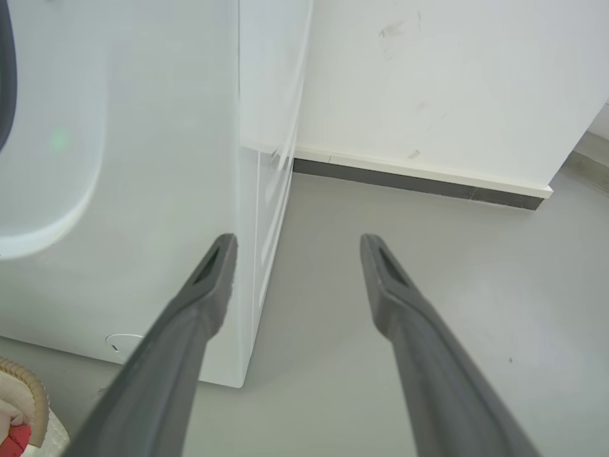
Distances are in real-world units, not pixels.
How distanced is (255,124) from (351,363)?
1.394 feet

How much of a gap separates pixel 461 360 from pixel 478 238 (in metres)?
0.804

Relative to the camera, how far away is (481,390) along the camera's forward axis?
0.061m

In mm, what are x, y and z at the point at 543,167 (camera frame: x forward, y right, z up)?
(788, 602, 154)

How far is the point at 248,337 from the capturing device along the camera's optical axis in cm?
40.4

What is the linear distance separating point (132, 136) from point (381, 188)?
0.776 meters

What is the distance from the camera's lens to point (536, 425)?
0.465 meters

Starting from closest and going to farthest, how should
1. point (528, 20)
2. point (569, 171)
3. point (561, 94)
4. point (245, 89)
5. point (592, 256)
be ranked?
point (245, 89) < point (528, 20) < point (561, 94) < point (592, 256) < point (569, 171)

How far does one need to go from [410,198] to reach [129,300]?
74.3 centimetres

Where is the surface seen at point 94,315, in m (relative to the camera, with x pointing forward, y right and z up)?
(0.328, -0.229, -0.095)

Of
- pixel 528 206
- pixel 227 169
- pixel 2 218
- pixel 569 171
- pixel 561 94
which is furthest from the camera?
pixel 569 171

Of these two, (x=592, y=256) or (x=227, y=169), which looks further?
(x=592, y=256)

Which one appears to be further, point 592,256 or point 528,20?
point 592,256

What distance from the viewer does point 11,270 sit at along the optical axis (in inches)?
11.16

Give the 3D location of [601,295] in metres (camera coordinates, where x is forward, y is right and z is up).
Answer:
(0.683, 0.653, -0.148)

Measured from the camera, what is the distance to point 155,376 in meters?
0.063

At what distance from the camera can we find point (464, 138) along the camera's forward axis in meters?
0.763

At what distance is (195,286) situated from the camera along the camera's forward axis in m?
0.086

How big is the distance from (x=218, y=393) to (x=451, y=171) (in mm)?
744

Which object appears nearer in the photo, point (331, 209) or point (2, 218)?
point (2, 218)

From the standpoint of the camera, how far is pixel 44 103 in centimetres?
18.5

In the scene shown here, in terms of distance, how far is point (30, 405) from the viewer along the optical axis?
320mm

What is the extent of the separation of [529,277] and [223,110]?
778 millimetres
